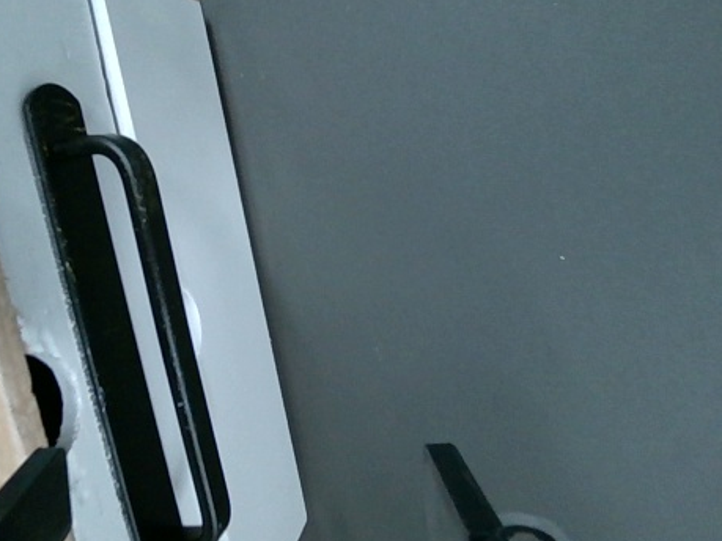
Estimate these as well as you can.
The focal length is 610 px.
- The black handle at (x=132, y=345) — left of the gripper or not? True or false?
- True.
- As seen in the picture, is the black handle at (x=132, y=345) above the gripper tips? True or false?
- True.
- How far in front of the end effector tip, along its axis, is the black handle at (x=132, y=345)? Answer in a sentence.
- Looking down the gripper's axis, the fingertips are behind the black handle at (x=132, y=345) by 3.3 inches.
